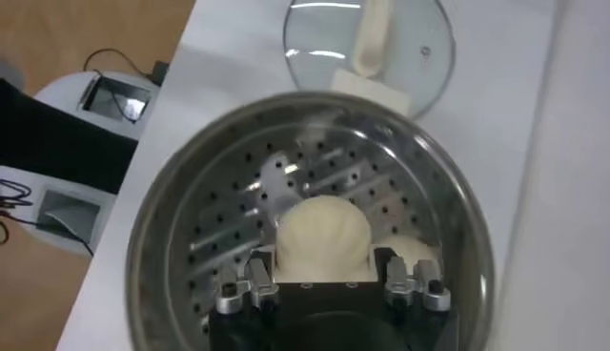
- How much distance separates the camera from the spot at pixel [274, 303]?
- 0.147 meters.
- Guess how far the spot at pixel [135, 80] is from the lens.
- 1.018 meters.
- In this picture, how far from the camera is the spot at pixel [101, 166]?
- 0.841 meters.
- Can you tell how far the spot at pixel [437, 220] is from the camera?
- 0.305 meters.
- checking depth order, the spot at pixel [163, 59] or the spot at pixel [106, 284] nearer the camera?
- The spot at pixel [106, 284].
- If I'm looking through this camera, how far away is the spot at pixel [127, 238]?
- 0.450 meters.
